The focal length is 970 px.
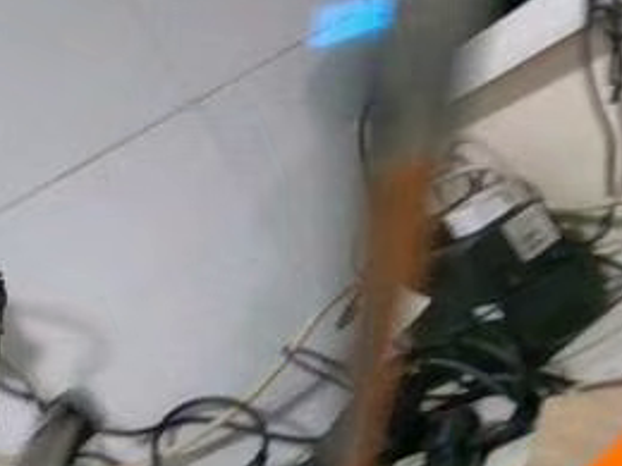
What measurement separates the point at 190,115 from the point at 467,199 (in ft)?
0.908

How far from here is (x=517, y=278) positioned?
730mm

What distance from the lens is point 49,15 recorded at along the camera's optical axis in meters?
0.858

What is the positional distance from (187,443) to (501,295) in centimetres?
30.7

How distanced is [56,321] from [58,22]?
0.895 feet

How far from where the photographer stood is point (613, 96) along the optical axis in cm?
68.5

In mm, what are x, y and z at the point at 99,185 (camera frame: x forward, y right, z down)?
(851, -191, -43)

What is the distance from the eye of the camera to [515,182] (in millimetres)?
795

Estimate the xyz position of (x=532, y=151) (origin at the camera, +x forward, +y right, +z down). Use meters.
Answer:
(0.790, 0.180, -0.067)

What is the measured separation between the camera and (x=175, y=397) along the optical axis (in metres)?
0.844

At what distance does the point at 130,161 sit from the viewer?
2.836 feet

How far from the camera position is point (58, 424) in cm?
20.1

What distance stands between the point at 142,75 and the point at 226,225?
0.527ft

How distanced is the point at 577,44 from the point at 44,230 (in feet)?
1.531

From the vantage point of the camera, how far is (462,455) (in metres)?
0.623

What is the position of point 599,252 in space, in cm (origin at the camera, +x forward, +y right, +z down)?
(75.5, 22.4, 1.4)

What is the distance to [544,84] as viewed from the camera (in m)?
0.738
